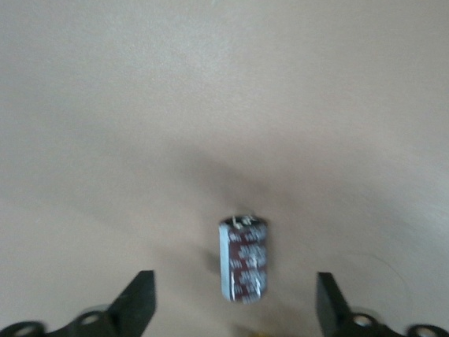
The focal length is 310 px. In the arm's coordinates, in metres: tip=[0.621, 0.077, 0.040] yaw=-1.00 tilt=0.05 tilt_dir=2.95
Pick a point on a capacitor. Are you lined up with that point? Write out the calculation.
Capacitor: pixel (242, 233)
Going straight down, the gripper lands at: (238, 275)
Offset right in the picture ≈ 0.002 m
Offset up in the picture ≈ 0.026 m
Picture right, in the arm's axes = (cos(yaw), sin(yaw)) = (cos(-1.00), sin(-1.00)) = (0.540, -0.841)
Picture up, in the arm's axes = (-sin(yaw), cos(yaw)) = (0.841, 0.540)
Move = offset right · picture right + offset up · picture up = 0.002 · (0.540, -0.841) + 0.026 · (0.841, 0.540) = (0.023, 0.012) m
Goal = tip + move = (0.621, 0.077) + (0.023, 0.012) = (0.644, 0.089) m
Length of the move = √(0.023² + 0.012²) = 0.026 m
Lined up (within 0.02 m)? 0.026 ≥ 0.02, so no
